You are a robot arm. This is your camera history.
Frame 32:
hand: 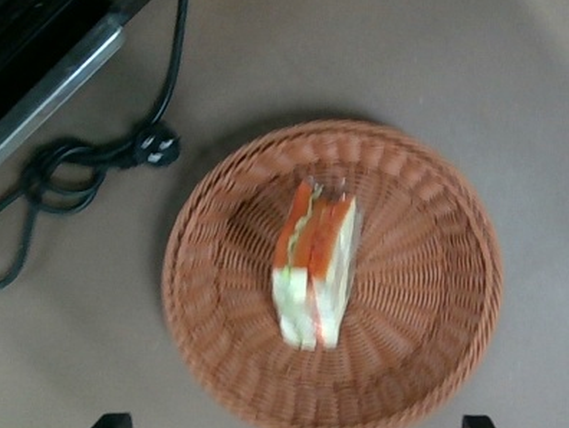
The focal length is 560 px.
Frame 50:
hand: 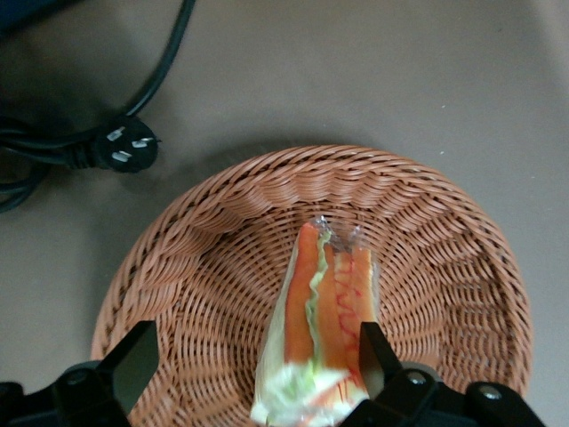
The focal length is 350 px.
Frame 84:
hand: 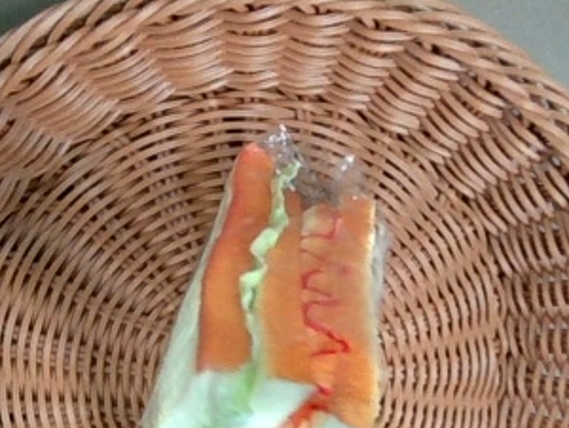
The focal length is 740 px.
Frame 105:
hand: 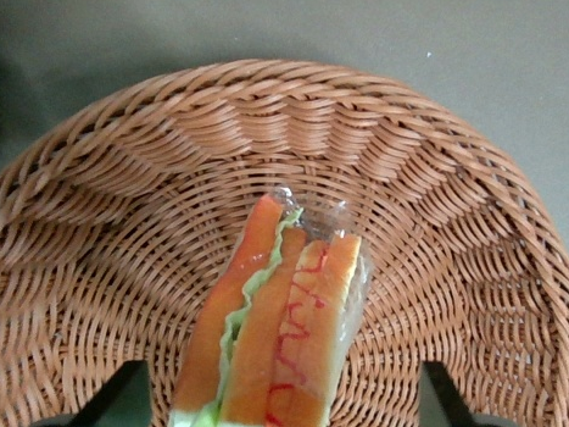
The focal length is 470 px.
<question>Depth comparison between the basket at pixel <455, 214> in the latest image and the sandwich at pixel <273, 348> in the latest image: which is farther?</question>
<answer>the basket</answer>
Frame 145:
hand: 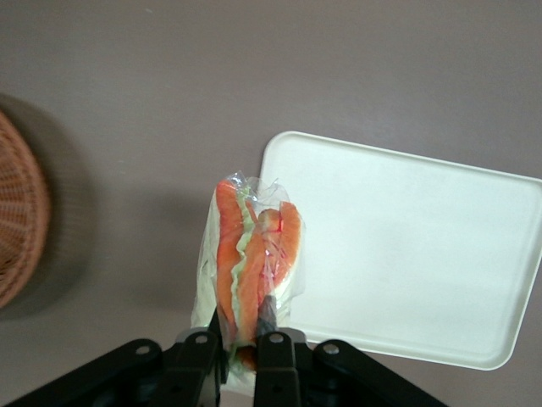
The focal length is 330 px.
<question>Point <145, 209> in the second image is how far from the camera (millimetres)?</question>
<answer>approx. 246 mm</answer>
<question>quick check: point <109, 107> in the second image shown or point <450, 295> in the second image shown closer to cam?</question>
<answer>point <109, 107> in the second image shown</answer>
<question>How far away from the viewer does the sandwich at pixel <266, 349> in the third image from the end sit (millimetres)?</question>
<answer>approx. 170 mm</answer>
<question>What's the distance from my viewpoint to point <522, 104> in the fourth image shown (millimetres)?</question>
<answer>approx. 251 mm</answer>
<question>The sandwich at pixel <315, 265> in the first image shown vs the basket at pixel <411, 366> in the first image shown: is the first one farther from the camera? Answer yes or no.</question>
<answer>no</answer>
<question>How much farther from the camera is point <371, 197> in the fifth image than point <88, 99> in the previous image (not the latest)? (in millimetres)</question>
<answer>188 mm</answer>
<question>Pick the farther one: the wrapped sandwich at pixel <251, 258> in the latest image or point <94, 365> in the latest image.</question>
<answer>the wrapped sandwich at pixel <251, 258> in the latest image</answer>
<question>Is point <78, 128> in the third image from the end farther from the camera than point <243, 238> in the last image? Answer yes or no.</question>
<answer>yes</answer>
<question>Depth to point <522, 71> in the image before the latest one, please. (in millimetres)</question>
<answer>approx. 248 mm</answer>
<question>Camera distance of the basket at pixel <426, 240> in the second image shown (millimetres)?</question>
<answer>approx. 259 mm</answer>
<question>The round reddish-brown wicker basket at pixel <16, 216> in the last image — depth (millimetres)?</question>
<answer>approx. 404 mm</answer>
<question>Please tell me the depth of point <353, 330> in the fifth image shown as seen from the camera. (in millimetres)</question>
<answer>approx. 445 mm</answer>
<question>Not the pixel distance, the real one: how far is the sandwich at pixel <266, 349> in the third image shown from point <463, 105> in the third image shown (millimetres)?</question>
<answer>approx. 131 mm</answer>
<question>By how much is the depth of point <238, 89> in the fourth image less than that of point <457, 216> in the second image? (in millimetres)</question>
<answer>44 mm</answer>
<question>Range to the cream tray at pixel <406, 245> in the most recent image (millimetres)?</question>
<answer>approx. 432 mm</answer>
